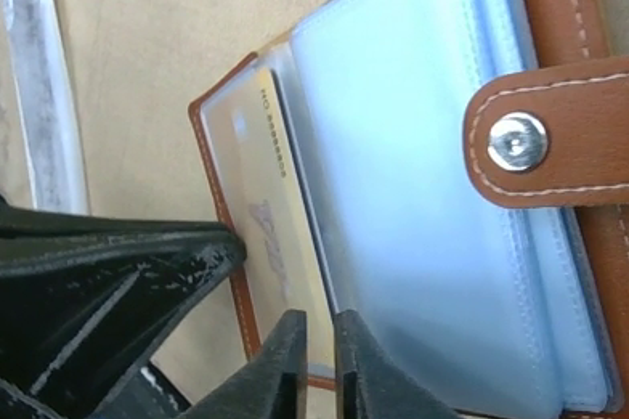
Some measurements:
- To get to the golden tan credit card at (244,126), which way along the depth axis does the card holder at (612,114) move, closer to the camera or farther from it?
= farther
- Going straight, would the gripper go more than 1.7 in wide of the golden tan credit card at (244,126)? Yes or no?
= no
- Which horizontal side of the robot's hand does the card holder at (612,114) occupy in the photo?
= right
